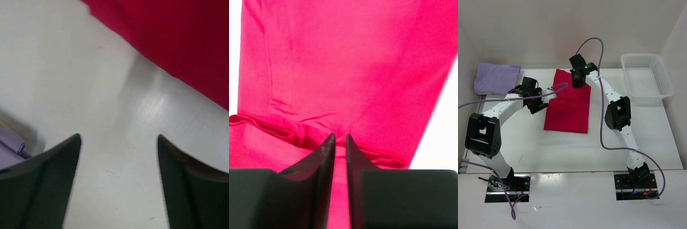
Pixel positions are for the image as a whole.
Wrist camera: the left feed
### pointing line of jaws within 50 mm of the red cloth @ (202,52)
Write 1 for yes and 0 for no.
0

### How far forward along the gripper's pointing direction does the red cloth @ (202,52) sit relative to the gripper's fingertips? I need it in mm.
68 mm

